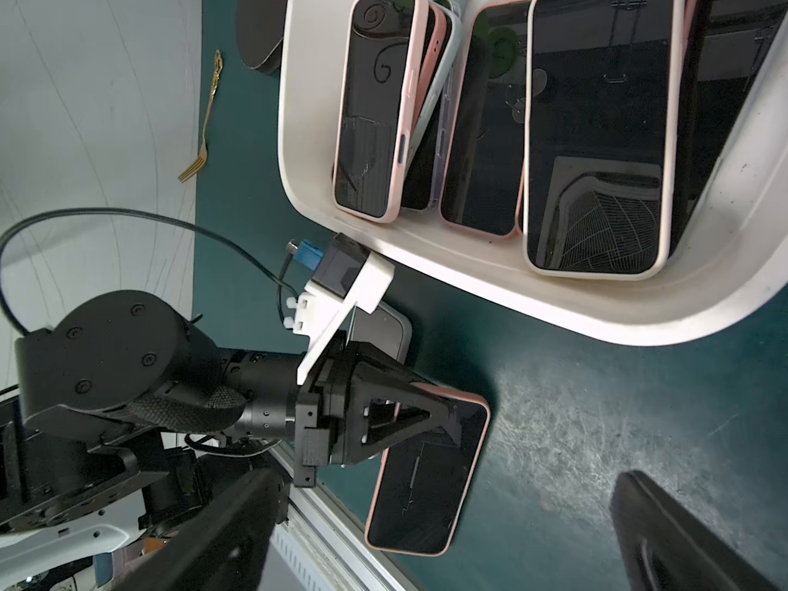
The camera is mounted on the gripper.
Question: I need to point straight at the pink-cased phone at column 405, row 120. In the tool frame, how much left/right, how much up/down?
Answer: left by 2.3 centimetres, then up by 7.3 centimetres

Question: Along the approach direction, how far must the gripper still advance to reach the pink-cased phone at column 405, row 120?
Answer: 22.1 centimetres

